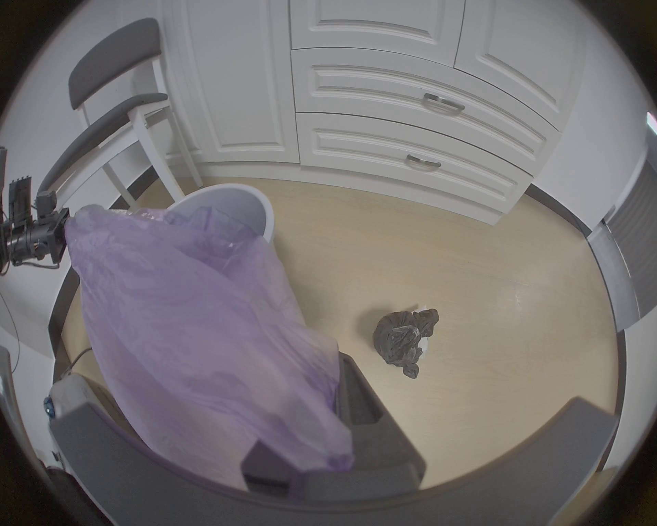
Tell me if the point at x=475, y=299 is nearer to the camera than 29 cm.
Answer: No
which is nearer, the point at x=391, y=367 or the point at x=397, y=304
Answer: The point at x=391, y=367
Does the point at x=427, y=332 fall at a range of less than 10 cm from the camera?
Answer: No
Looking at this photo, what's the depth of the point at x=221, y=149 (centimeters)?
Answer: 56.0 cm
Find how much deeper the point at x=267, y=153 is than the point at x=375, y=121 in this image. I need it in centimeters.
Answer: 15.8 cm
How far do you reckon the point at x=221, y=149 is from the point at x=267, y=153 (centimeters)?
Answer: 21.1 cm
